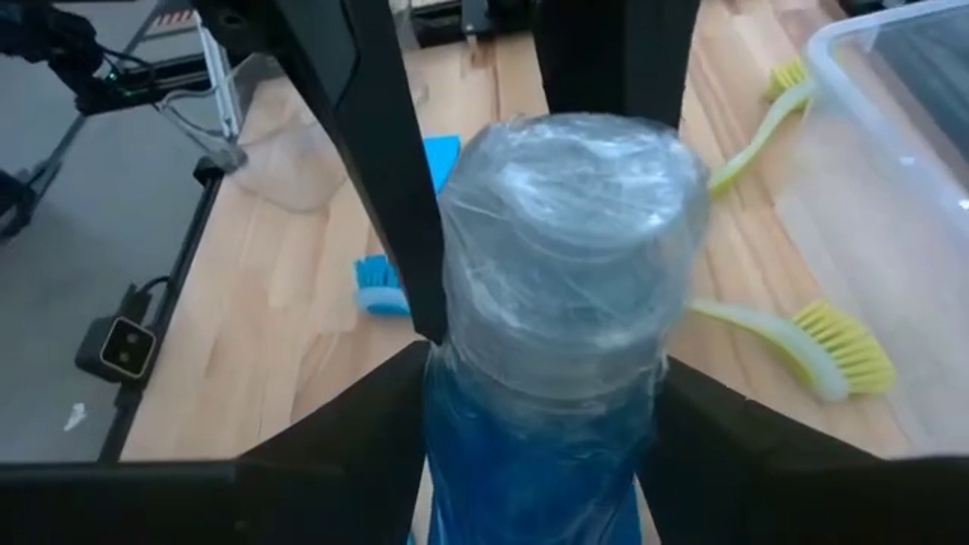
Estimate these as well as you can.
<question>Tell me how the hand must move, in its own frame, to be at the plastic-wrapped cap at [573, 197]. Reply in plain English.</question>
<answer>In the tool frame, the plastic-wrapped cap is offset from the fingertips by 0.003 m to the right, 0.041 m up and 0.025 m back.</answer>
